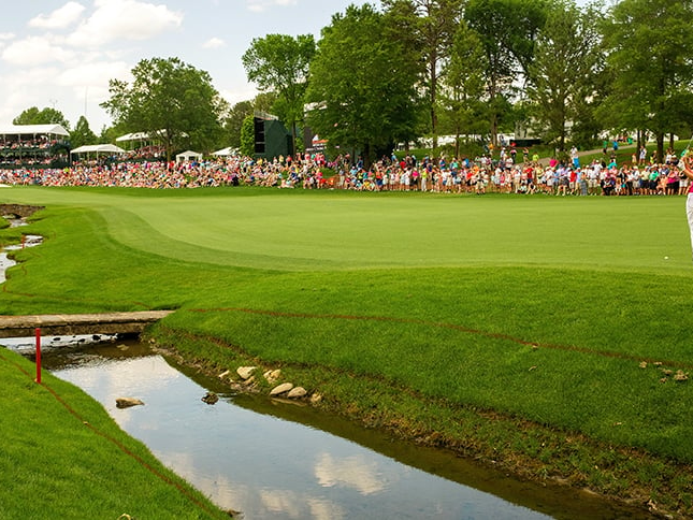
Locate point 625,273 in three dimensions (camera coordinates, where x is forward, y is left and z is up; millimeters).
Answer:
(15954, -5682, -274)

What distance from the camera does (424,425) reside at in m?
13.2

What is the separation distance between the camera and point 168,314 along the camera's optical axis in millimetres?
20924

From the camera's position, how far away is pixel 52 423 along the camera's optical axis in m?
11.2

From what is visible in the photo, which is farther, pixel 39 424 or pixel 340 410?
pixel 340 410

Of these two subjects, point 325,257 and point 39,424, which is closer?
point 39,424

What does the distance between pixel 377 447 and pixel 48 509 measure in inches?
246

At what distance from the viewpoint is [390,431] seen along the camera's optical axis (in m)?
13.4

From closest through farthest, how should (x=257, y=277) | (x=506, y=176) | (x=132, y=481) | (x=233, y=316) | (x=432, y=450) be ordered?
(x=132, y=481) < (x=432, y=450) < (x=233, y=316) < (x=257, y=277) < (x=506, y=176)

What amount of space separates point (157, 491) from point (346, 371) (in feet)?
21.2

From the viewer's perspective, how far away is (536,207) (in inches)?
1635

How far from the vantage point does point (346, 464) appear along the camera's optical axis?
40.0ft

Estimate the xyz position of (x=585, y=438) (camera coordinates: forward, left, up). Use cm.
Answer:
(1127, -342, -257)

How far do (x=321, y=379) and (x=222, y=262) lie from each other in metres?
11.0

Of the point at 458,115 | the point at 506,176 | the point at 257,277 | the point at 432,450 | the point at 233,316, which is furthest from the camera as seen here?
the point at 458,115

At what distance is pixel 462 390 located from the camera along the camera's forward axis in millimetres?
13245

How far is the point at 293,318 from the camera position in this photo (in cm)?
1790

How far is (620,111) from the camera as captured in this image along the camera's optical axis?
73346mm

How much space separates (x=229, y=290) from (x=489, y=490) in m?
11.9

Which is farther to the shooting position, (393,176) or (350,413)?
(393,176)

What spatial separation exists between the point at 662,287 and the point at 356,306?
637cm

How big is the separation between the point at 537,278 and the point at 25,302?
49.5 feet

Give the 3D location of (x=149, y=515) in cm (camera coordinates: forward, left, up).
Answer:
(833, 204, -265)
